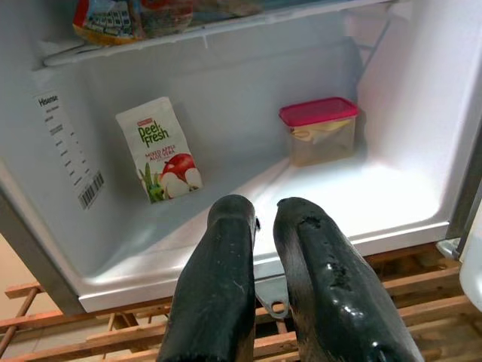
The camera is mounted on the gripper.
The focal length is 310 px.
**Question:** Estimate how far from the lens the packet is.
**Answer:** 309 millimeters.

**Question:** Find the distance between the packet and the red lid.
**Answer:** 270 millimeters.

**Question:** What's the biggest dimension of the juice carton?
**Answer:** 124 millimeters.

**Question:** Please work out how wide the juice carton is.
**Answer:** 70 millimeters.

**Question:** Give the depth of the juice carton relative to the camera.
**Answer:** 390 millimeters.

